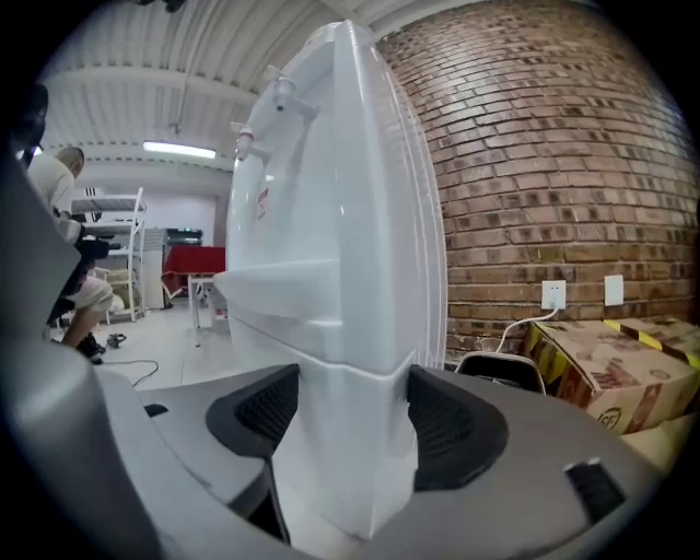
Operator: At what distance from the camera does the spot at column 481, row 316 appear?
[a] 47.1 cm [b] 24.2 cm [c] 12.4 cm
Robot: a
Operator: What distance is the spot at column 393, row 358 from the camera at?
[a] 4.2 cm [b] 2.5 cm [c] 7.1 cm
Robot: c
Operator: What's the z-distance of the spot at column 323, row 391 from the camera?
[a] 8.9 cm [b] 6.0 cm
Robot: a
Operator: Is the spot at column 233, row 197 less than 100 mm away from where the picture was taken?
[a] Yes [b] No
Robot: b
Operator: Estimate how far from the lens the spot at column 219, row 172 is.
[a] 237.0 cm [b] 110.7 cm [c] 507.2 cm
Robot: a
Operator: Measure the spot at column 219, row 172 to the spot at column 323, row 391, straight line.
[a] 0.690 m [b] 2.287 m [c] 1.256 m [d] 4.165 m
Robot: d
